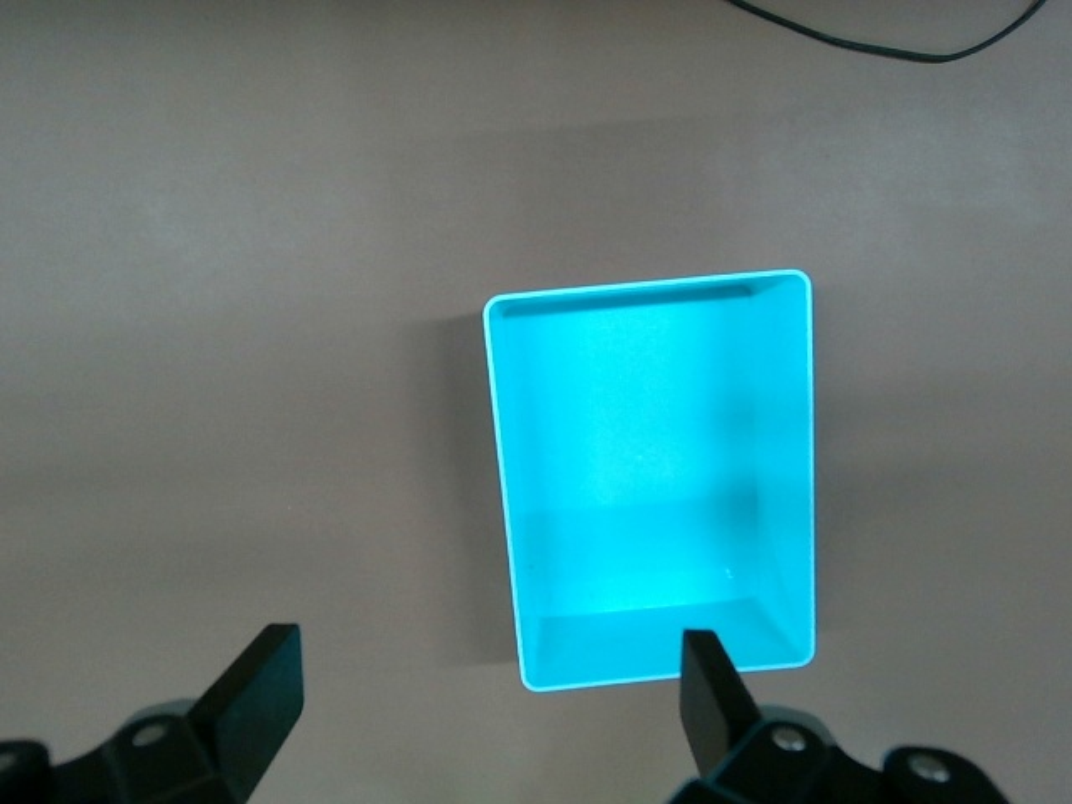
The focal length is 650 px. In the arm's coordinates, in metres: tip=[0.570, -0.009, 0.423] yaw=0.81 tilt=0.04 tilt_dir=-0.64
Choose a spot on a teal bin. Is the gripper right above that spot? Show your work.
Teal bin: at (654, 401)
Spot straight below the gripper: (521, 398)
Error right in the image ≈ 0.121 m
Error up in the image ≈ -0.005 m
Image right, in the arm's axes = (cos(yaw), sin(yaw)) = (cos(0.81), sin(0.81)) = (0.689, 0.724)
Image up, in the arm's axes = (-sin(yaw), cos(yaw)) = (-0.724, 0.689)
Move = error right · image right + error up · image up = 0.121 · (0.689, 0.724) + (-0.005) · (-0.724, 0.689) = (0.087, 0.084) m
New position = tip + move = (0.570, -0.009) + (0.087, 0.084) = (0.657, 0.075) m
Length of the move = √(0.087² + 0.084²) = 0.121 m
Lined up (within 0.02 m)? 0.121 ≥ 0.02, so no
